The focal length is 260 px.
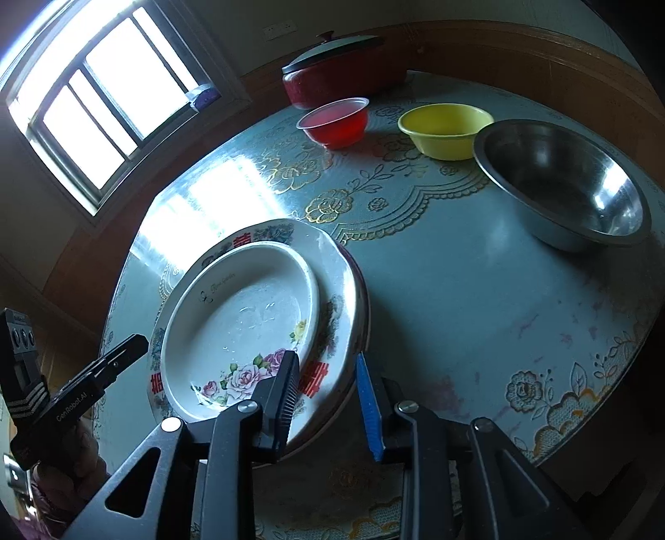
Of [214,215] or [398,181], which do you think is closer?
[398,181]

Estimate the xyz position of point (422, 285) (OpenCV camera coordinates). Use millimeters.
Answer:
(70, -4, 180)

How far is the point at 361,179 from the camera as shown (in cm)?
29.0

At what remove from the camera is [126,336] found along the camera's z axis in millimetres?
322

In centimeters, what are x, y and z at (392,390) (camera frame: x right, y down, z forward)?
(2.4, 3.7, 8.8)

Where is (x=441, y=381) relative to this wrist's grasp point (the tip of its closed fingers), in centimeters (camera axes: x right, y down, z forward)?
(6.8, 1.8, 1.0)

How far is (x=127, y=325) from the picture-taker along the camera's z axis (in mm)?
338

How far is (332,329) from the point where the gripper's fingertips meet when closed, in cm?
1.9

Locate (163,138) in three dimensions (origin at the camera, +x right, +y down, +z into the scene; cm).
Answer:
(-98.1, -91.0, 109.9)

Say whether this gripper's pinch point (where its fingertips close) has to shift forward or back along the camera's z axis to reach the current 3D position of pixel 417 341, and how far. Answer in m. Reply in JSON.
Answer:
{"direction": "forward", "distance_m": 0.031}

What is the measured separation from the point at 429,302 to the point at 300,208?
20.1 centimetres

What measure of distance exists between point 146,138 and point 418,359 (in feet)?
5.815

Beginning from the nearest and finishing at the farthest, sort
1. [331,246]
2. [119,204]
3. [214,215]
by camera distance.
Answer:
1. [331,246]
2. [214,215]
3. [119,204]

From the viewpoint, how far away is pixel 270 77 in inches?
40.23

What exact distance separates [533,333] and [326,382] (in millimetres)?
135

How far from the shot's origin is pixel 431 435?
0.205ft

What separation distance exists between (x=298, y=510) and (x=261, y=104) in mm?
1602

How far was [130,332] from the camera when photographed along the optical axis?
0.322 m

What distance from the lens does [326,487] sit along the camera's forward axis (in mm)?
130

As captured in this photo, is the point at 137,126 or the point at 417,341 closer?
the point at 417,341

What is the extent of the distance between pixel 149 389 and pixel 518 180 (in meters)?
0.378

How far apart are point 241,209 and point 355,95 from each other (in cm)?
41.6

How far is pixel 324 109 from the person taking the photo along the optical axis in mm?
365

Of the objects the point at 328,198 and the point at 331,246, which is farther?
the point at 328,198

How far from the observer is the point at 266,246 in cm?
19.6

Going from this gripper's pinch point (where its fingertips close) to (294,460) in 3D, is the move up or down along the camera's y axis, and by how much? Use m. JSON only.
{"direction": "down", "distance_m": 0.078}

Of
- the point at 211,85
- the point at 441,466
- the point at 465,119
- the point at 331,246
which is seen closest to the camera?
the point at 441,466
